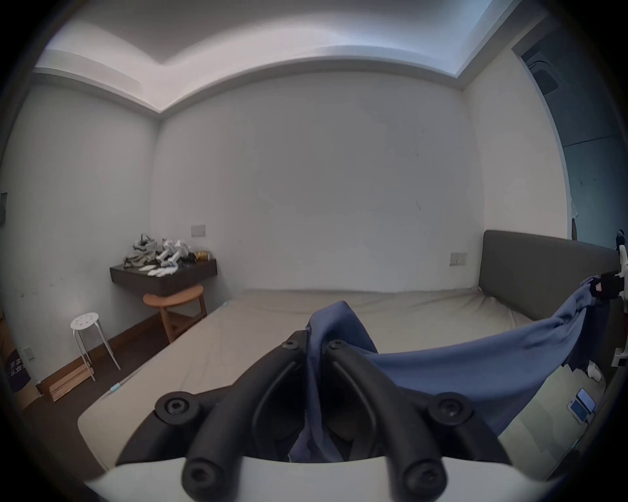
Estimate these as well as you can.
Question: How far off is the surface at x=280, y=266 from whoever took this picture, in cm?
Answer: 140 centimetres

Question: Camera-to-surface at x=475, y=210 range, in cm?
Answer: 113 centimetres

Question: Tell me the distance between the camera and the surface at x=238, y=158. [cm]
Answer: 131 centimetres

Question: The surface at x=280, y=266 to the surface at x=252, y=189, how far, in cm?
Answer: 63 centimetres

Question: What's the range from the camera to the surface at x=152, y=244, in cm?
Answer: 128 centimetres

